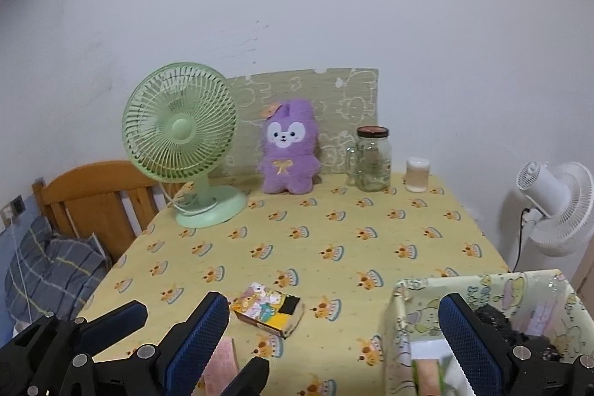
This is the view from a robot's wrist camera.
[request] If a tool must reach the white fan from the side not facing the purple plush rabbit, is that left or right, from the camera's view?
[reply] right
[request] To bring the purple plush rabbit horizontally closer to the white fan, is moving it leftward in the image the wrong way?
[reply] yes
